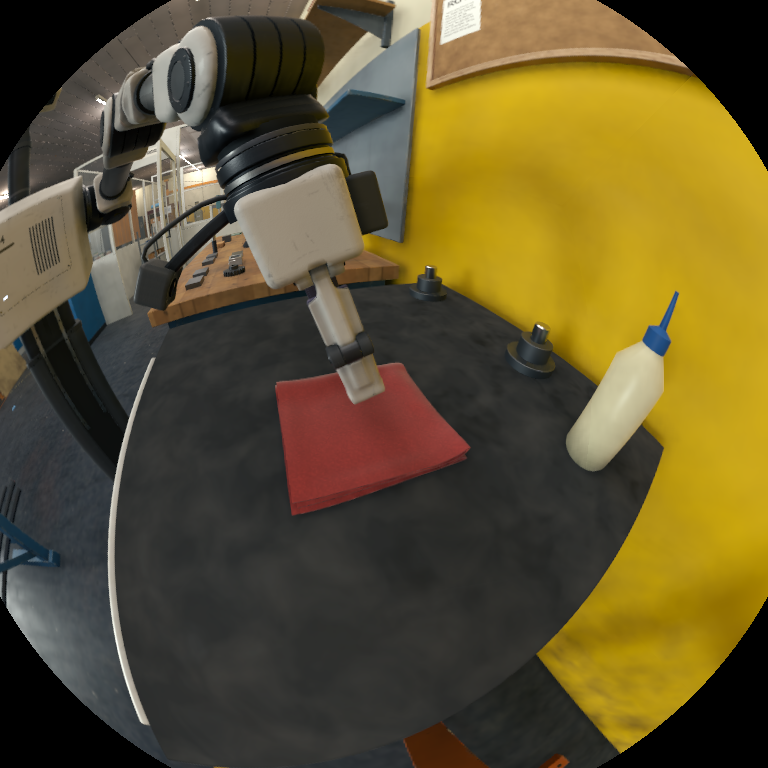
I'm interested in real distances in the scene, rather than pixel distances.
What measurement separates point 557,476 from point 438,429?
12.8 centimetres

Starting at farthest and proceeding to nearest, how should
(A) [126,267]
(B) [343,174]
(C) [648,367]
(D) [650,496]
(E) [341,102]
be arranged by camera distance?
(A) [126,267] → (E) [341,102] → (D) [650,496] → (C) [648,367] → (B) [343,174]

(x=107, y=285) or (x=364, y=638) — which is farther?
(x=107, y=285)

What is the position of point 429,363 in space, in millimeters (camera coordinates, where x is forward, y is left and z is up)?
(332, -58, 26)

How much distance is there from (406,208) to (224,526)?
2.794ft

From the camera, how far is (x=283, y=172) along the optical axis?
0.265 ft

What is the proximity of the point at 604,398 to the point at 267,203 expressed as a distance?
27.7 cm

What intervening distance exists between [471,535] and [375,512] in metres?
0.074

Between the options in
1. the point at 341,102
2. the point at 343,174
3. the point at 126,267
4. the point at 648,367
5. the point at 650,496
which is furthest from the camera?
the point at 126,267

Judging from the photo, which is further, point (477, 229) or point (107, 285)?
point (107, 285)

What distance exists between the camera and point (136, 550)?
0.370 ft

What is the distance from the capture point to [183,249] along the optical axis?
0.100m

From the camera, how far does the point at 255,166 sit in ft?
0.256

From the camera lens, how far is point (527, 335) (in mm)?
336

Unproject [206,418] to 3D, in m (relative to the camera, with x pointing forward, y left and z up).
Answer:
(0.232, 0.185, -0.036)

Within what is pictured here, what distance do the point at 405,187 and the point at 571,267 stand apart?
0.540m

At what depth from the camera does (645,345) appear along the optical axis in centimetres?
14.2

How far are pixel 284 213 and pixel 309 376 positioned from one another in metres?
0.219

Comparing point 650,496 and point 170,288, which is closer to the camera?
point 170,288

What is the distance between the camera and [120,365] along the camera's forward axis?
1675 millimetres

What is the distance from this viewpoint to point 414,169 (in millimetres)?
584

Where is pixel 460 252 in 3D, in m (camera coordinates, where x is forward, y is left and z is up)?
(0.560, -0.182, 0.314)

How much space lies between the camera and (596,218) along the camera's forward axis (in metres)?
0.258
